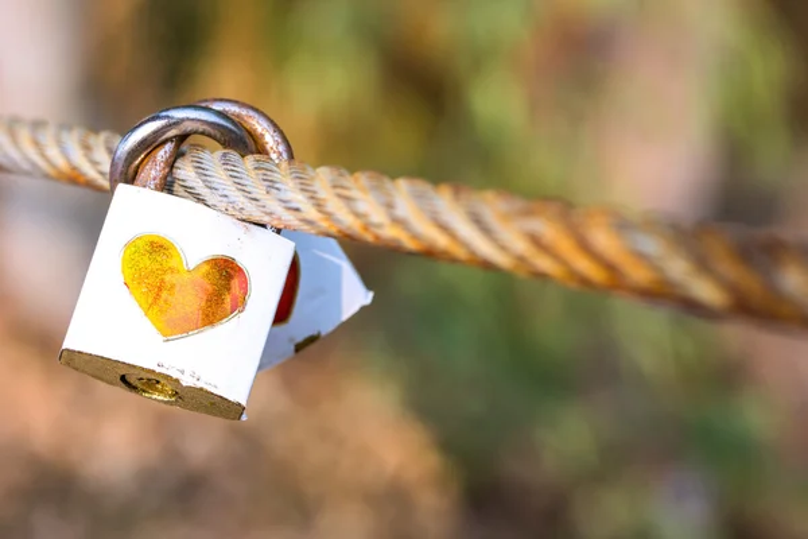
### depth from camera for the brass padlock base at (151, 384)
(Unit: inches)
9.6 inches

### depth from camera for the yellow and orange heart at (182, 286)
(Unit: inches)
9.1 inches

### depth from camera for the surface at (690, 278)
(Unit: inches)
7.7 inches

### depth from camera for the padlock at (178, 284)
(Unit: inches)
9.1 inches

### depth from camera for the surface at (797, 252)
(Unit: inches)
7.6 inches

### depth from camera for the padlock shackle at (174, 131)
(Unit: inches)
9.1 inches

